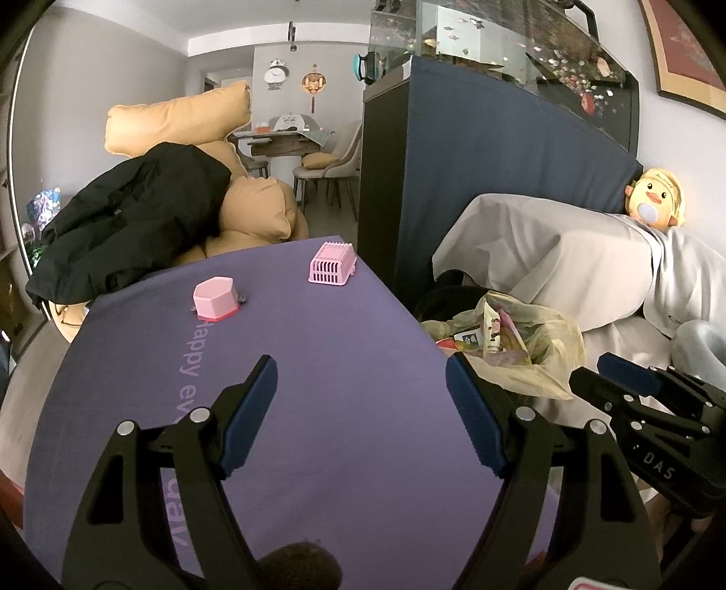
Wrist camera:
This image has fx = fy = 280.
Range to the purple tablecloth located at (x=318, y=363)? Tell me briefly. It's roughly 10.9in from the lens.
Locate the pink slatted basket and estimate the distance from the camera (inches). (x=332, y=263), 15.6in
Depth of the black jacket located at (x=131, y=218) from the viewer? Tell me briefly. It's 19.7in away.
